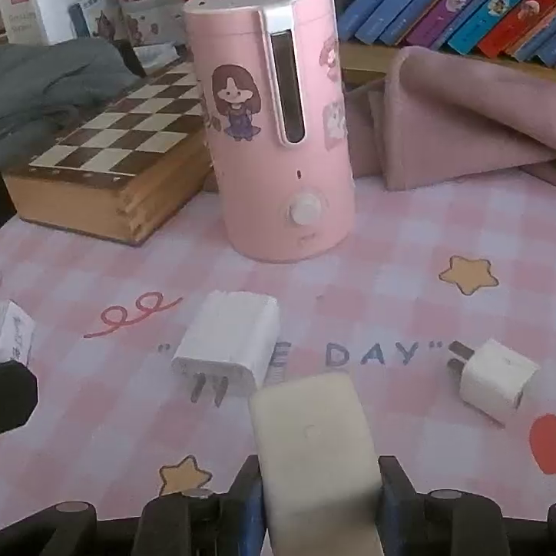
<question>To push the cream-white block adapter away from the flat white charger, which side of the cream-white block adapter does my hand go on, left or right, from the camera's view?</question>
<answer>left</answer>
<question>Suppose the right side of the image were blacked out. Would the part of the wooden chessboard case at (115, 160) be hidden?</question>
<answer>no</answer>
<question>Which direction, right or left as seen by the camera, moves the cream-white block adapter horizontally farther from the flat white charger?</question>
<answer>right</answer>
<question>Wedging a spacer between the pink humidifier and the small white plug cube at (499, 379), should it be placed just left or right of the pink humidifier in the image?</question>
<answer>right</answer>
<question>Assuming grippers parked at each side edge of the image and the closer one picks things up, will the left gripper pick up the small white plug cube at (499, 379)?</question>
<answer>no</answer>
